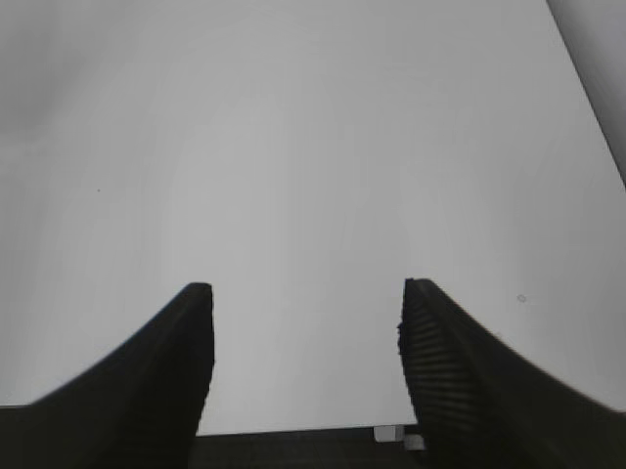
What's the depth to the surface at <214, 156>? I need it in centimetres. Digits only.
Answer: 42.3
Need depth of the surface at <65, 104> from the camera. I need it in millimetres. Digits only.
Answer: 429
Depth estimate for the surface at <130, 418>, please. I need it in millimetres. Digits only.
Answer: 68
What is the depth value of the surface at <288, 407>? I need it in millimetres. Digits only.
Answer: 345
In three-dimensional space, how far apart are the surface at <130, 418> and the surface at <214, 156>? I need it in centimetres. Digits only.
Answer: 37.0
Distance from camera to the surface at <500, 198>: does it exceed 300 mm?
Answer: Yes
